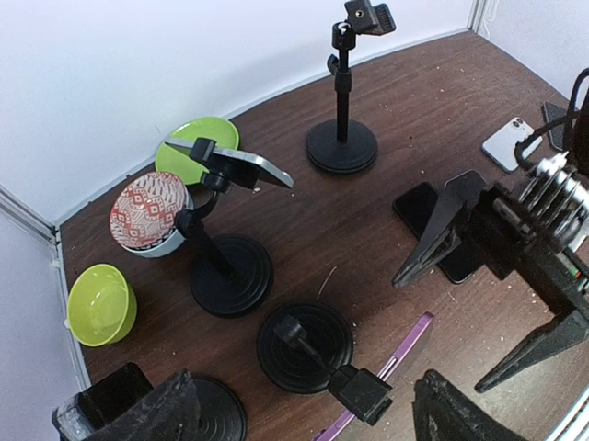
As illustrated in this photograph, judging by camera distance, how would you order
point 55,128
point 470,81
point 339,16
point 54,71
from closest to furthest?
point 54,71 → point 55,128 → point 339,16 → point 470,81

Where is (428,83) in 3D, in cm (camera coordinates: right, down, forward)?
(25.3, -29.6, 54.2)

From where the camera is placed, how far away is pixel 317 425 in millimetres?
303

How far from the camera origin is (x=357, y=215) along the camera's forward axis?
420 mm

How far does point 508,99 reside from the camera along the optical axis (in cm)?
51.2

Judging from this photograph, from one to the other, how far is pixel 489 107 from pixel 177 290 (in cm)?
63.8

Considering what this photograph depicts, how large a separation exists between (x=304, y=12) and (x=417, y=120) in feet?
0.93

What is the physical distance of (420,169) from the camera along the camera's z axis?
0.45 metres

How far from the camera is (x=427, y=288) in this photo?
36.4 centimetres

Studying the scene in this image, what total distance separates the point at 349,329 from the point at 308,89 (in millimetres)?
441

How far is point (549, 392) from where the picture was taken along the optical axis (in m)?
0.28

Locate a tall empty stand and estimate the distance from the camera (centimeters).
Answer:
[340, 142], 45.5 centimeters

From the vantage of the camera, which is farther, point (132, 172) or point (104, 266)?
point (132, 172)

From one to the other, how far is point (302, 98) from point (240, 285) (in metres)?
0.36

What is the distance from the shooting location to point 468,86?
53.4 cm

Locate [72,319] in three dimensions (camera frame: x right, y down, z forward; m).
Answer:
(-0.317, 0.123, 0.334)

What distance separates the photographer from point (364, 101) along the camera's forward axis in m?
0.53

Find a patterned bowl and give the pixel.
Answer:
[150, 212]

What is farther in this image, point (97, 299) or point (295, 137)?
point (295, 137)
